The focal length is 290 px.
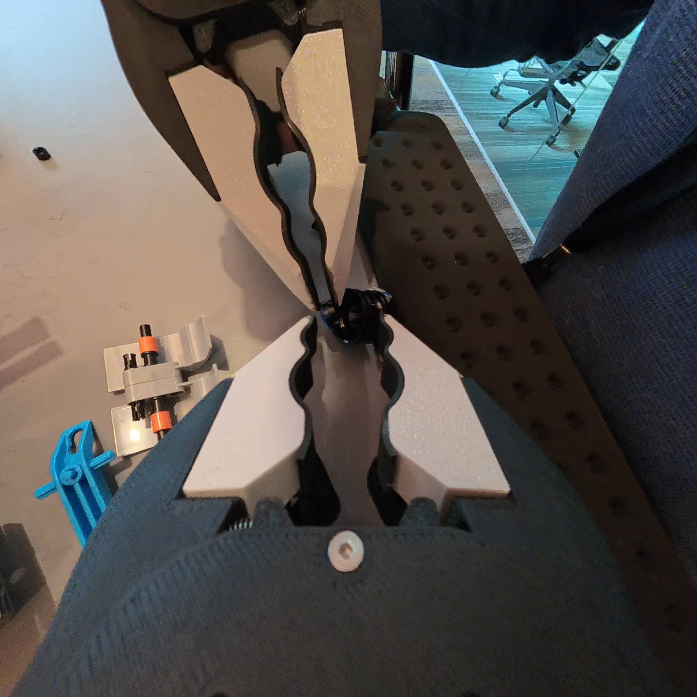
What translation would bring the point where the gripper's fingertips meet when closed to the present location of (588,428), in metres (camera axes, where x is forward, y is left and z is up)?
(0.003, -0.127, -0.058)

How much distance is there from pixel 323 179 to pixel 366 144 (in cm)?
2.1

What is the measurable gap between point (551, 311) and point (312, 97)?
6.91 inches

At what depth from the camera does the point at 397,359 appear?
3.98 inches

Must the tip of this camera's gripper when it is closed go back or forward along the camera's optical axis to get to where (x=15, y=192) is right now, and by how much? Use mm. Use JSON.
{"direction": "forward", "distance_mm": 26}

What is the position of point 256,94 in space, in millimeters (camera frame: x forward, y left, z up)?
(124, 39, 108)

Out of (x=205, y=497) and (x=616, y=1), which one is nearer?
(x=205, y=497)

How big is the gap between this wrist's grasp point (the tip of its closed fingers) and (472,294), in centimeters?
8.3

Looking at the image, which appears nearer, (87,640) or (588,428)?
(87,640)

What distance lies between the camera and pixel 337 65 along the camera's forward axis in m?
0.105

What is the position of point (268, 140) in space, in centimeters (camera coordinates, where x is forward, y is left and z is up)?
(12.9, 3.5, 9.2)

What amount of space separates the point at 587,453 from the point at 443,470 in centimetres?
13.4

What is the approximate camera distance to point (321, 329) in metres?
0.176

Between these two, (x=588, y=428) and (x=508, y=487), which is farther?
(x=588, y=428)

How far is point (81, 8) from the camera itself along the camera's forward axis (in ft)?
0.826

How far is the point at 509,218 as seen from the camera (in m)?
1.873

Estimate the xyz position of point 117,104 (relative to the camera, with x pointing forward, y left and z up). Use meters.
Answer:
(0.217, 0.172, 0.181)

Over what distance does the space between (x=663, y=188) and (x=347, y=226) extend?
14.5 centimetres

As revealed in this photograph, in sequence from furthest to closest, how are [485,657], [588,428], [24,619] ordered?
1. [588,428]
2. [24,619]
3. [485,657]

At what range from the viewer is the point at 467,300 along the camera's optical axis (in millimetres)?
175

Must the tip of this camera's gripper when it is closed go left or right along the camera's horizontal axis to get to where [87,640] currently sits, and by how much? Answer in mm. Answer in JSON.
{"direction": "left", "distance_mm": 39}

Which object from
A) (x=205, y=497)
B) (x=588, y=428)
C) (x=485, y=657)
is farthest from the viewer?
(x=588, y=428)

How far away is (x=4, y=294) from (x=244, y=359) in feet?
0.424

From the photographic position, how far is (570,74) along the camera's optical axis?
2259mm

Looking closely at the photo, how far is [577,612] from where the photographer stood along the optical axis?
1.70 inches

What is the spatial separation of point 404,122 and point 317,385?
0.221 meters

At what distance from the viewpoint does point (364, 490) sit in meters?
0.146
